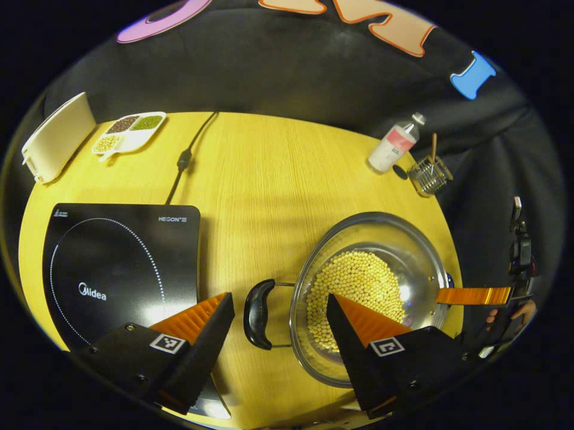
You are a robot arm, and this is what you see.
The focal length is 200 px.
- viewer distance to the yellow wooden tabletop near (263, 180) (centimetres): 31.1
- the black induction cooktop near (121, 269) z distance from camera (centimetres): 13.0
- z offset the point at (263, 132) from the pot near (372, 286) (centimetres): 13.6
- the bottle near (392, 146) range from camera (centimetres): 35.1
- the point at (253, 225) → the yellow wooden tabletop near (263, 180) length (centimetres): 9.6
